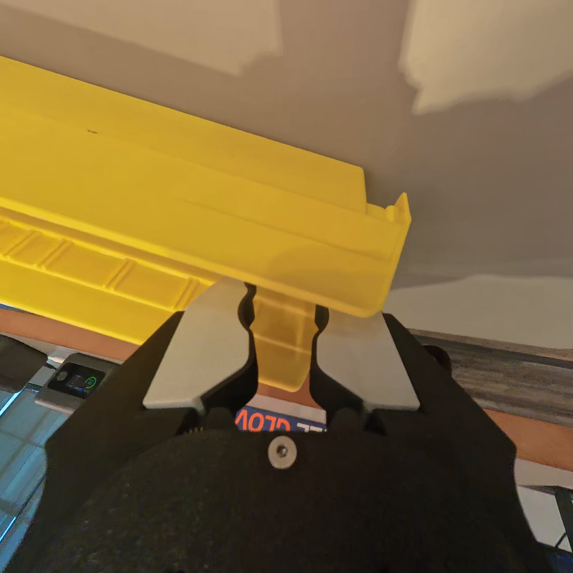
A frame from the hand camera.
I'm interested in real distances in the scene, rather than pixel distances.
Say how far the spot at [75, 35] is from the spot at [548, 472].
~0.415 meters
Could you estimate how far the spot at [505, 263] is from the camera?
~0.159 meters
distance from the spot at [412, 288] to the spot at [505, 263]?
~0.059 meters
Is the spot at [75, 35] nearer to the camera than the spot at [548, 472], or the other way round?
the spot at [75, 35]
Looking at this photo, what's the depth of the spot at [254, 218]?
~0.085 meters
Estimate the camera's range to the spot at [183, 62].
~0.116 meters
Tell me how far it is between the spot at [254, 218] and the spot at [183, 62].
~0.097 meters
